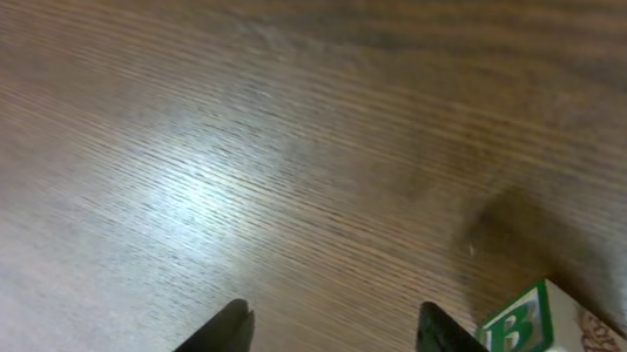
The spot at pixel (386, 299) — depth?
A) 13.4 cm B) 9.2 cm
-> A
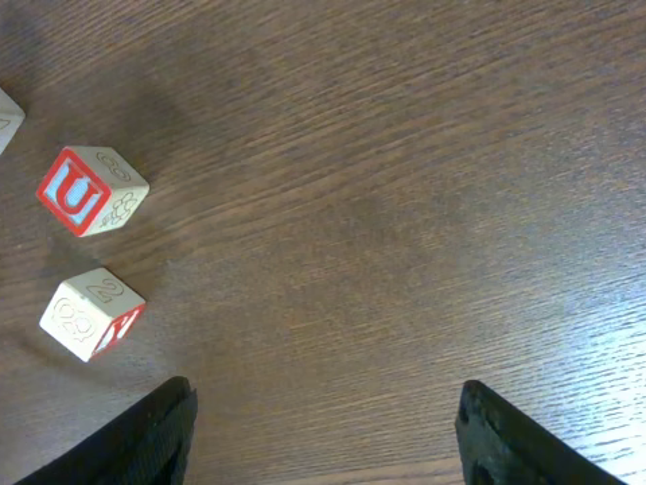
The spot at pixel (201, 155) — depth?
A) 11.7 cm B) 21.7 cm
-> B
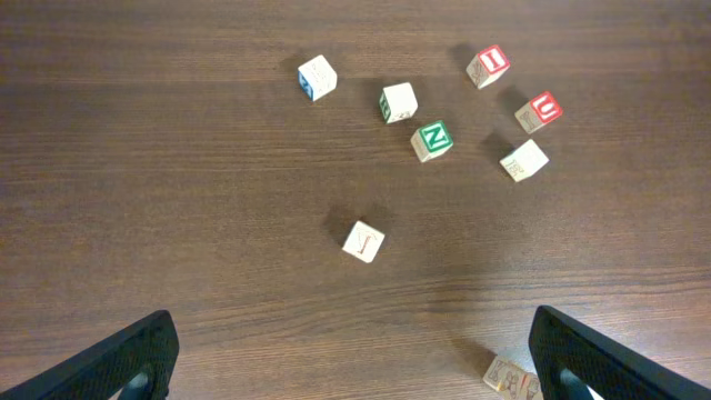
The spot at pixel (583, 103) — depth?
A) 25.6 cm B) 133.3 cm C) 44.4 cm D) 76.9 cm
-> C
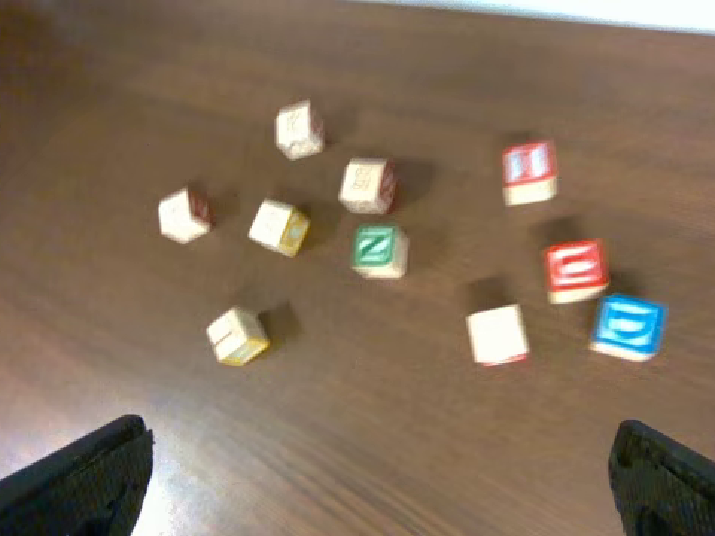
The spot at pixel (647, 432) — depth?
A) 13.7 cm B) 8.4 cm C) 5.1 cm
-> B
